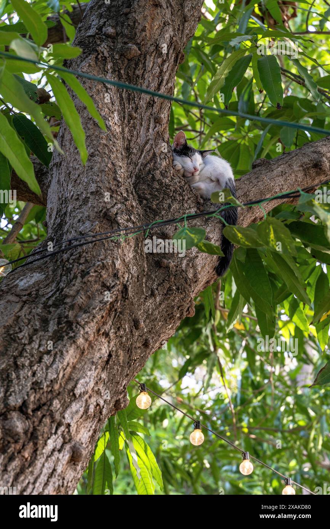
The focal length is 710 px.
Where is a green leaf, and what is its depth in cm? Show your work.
Position in the image: (69, 115)
Edge pixels: (49, 73), (85, 162)
Size in the image = sqrt((85 - 49)^2 + (162 - 73)^2) = 96 px
True size: about 19.0 cm
Depth = focal length * true size / size in the image = 710 * 19.0 / 96 = 140.5 cm
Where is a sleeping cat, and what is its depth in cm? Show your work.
Position in the image: (207, 184)
Edge pixels: (181, 131), (229, 264)
Size in the image = sqrt((229 - 181)^2 + (264 - 131)^2) = 141 px
True size: about 41.7 cm
Depth = focal length * true size / size in the image = 710 * 41.7 / 141 = 210.0 cm
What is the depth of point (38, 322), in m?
1.394
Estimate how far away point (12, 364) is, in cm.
133.9
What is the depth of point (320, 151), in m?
1.938
